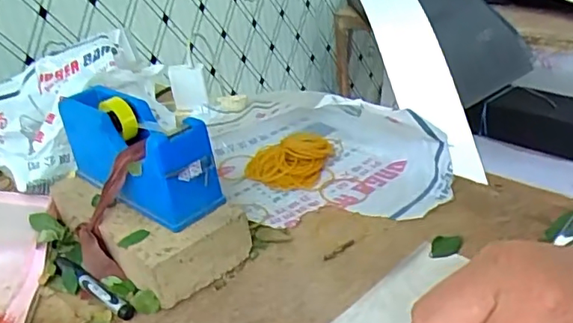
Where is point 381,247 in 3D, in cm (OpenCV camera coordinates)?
(9.7, 8.8, 57.3)

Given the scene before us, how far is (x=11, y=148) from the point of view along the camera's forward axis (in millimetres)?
728

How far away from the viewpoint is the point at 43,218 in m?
0.63

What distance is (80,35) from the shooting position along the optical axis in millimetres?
1351

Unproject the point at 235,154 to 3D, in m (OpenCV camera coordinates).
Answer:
(-0.071, -0.009, 0.778)

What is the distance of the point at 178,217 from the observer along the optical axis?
54.7cm

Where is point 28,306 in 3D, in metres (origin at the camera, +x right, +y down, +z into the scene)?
(-0.254, 0.142, 0.551)

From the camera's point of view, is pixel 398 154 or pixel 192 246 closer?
pixel 192 246

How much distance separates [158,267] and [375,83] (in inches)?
70.24

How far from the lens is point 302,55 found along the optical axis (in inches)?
73.99

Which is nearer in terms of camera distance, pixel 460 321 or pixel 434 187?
pixel 460 321

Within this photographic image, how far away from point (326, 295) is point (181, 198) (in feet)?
0.54

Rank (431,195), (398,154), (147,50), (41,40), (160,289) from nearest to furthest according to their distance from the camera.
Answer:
(160,289), (431,195), (398,154), (41,40), (147,50)

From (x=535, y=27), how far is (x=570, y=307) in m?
1.06

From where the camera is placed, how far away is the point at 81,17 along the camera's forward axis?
134.4cm

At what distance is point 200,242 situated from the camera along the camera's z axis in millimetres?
532

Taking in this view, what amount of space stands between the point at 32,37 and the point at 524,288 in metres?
1.27

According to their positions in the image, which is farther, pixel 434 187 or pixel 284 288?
pixel 434 187

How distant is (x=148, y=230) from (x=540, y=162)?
5.832 ft

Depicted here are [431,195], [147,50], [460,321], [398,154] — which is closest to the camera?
[460,321]

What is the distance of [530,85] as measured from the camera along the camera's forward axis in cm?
198.1

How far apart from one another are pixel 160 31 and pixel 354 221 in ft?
3.46

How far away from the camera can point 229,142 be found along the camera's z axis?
0.78 m
